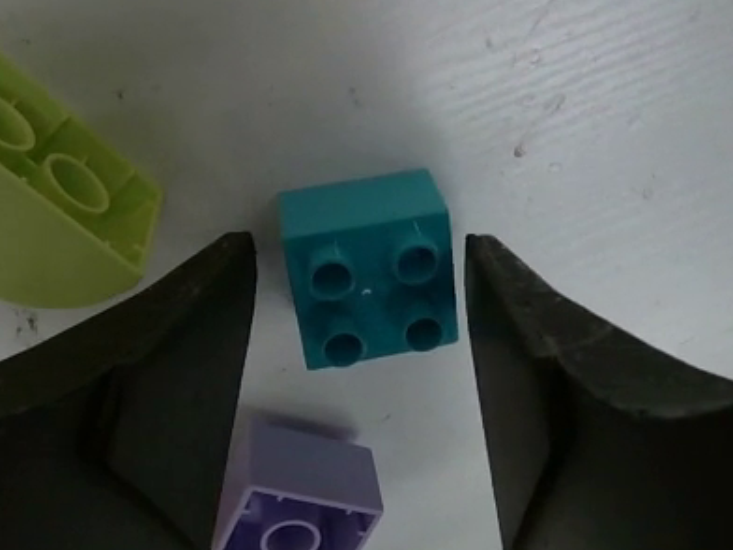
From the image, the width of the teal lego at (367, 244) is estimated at 3.1 cm.
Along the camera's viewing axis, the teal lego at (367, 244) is 13.4 cm out.
